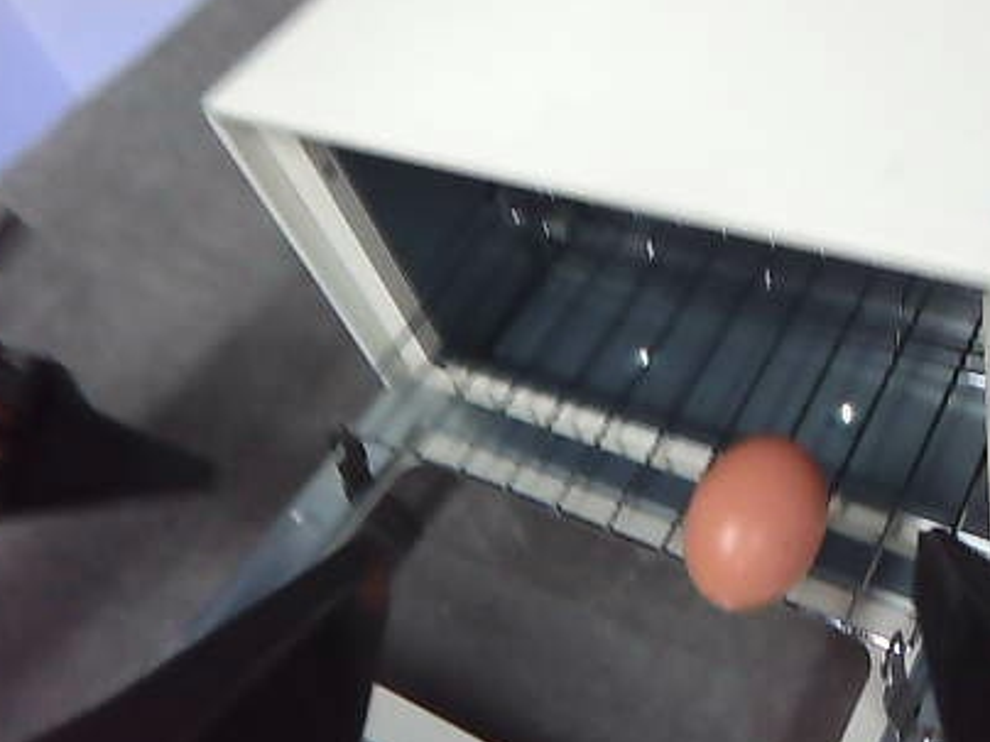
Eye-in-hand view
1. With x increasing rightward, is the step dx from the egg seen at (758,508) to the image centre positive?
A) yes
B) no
B
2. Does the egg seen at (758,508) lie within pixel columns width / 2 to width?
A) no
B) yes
B
